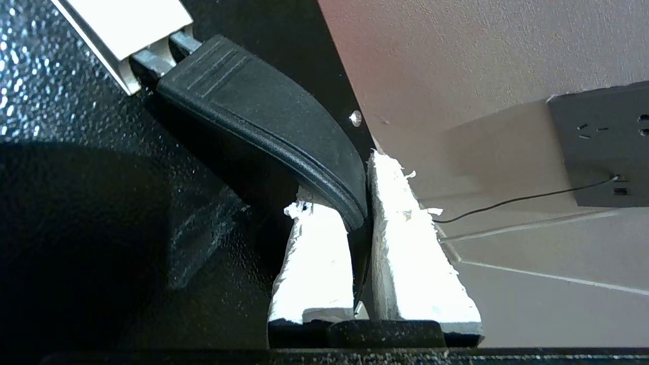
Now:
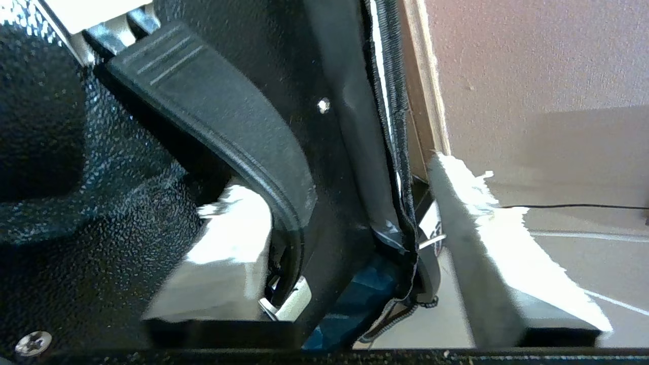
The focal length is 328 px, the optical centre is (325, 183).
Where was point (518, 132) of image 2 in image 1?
[438, 148]
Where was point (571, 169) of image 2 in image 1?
[495, 169]
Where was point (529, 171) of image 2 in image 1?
[465, 178]
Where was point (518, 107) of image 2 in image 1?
[427, 129]
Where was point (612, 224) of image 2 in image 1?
[557, 209]
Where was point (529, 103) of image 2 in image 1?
[432, 124]
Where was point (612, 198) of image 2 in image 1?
[541, 186]
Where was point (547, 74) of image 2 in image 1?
[431, 99]
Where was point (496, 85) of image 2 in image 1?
[402, 116]
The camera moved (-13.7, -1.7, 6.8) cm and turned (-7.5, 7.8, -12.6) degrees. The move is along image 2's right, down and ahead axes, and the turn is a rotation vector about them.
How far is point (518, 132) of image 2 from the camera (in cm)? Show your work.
Match in image 1: (438, 148)
Lens distortion: small
Without the rotation = (438, 148) rotated by (7.5, -7.8, 12.6) degrees = (401, 127)
Disparity in x = 401 − 518 = -117 px
Pixels from centre = 401 − 325 = 76 px
Depth = (focal length × move right − pixels from centre × move ahead) ÷ disparity = (328 × (-13.7) − 76 × 6.8) ÷ (-117) = (-4493.6 − 516.8) ÷ (-117) = -5010.4 ÷ (-117) = 42.8 cm
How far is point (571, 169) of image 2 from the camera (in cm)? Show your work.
Match in image 1: (495, 169)
Lens distortion: small
Without the rotation = (495, 169) rotated by (7.5, -7.8, 12.6) degrees = (447, 159)
Disparity in x = 447 − 571 = -124 px
Pixels from centre = 447 − 325 = 122 px
Depth = (focal length × move right − pixels from centre × move ahead) ÷ disparity = (328 × (-13.7) − 122 × 6.8) ÷ (-124) = (-4493.6 − 829.6) ÷ (-124) = -5323.2 ÷ (-124) = 42.9 cm
